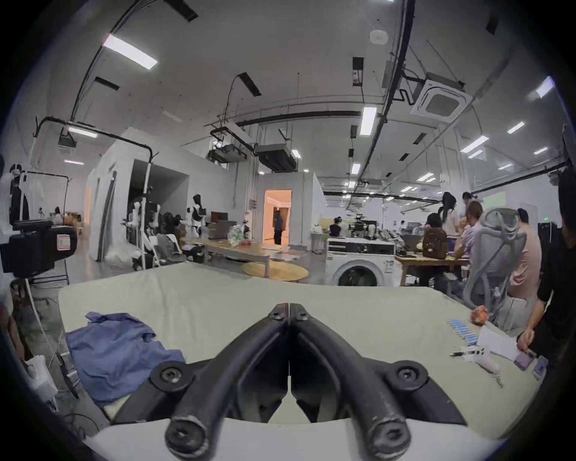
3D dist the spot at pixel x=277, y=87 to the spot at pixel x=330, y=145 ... 3.75 metres.
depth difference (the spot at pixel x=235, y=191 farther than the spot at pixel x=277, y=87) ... 2.27 metres.
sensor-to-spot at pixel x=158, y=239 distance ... 1.80 metres.
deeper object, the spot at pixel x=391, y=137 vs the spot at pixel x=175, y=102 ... The spot at pixel x=391, y=137.
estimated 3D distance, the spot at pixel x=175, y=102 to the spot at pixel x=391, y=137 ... 8.58 metres.
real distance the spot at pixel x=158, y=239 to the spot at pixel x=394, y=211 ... 8.46 metres.
